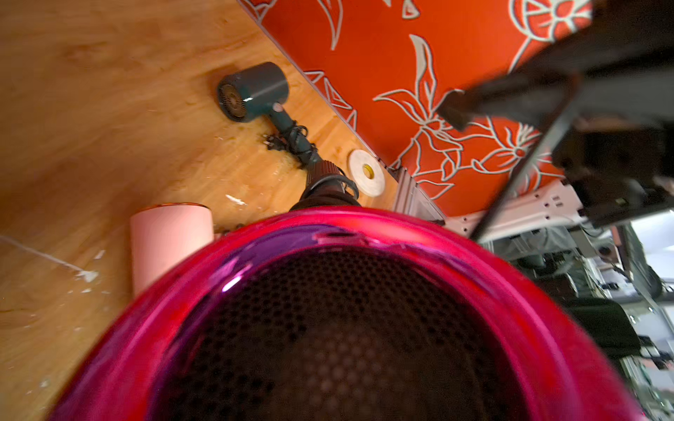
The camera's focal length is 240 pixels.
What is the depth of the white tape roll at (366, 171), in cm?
58.6
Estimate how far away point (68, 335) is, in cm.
22.0
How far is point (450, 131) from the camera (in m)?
0.65
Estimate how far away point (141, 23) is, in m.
0.38
